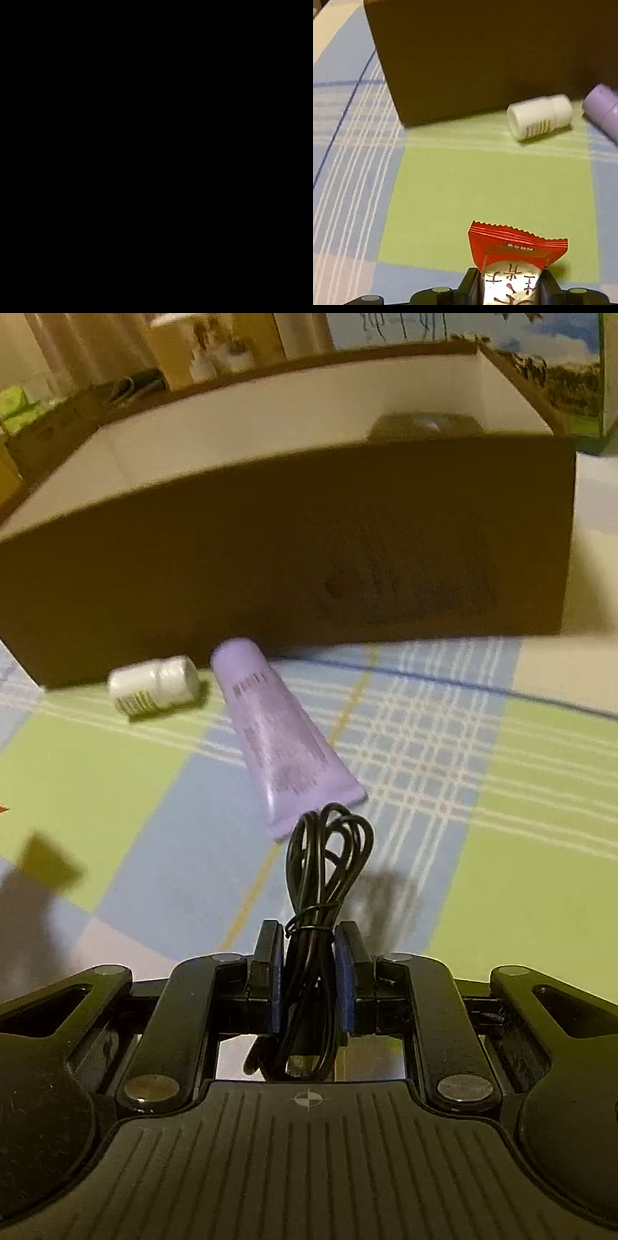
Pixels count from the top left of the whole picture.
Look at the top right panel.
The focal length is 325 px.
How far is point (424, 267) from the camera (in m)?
0.198
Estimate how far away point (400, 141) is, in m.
0.245
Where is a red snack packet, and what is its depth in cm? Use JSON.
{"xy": [513, 273], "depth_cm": 13.8}
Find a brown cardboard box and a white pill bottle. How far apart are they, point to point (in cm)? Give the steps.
Brown cardboard box: pixel (554, 47), depth ≈ 21.5 cm
White pill bottle: pixel (539, 121), depth ≈ 23.4 cm
Gap in the image plane ≈ 5.3 cm
Depth gap = 23.4 − 21.5 = 1.9 cm
Total distance = √(gap in the image plane² + depth gap²) = √(5.3² + 1.9²) = 5.6 cm
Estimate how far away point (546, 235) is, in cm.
21.2
